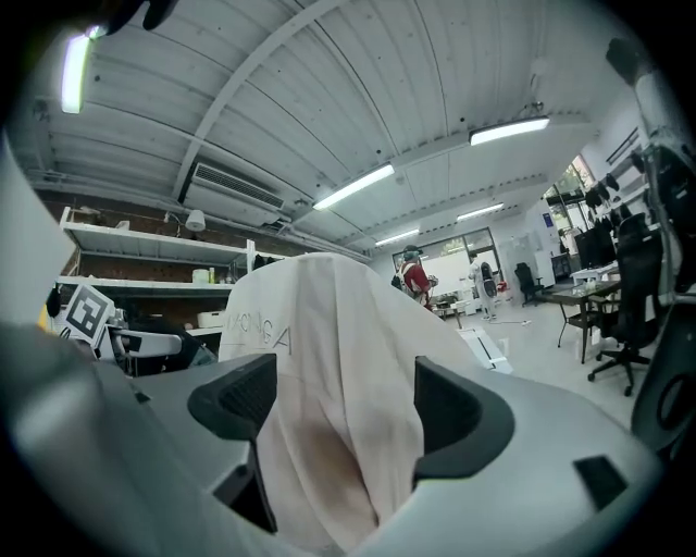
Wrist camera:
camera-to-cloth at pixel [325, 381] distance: 0.5 ft.
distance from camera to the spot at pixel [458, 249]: 14.1 ft.
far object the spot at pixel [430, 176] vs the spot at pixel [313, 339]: The spot at pixel [430, 176].
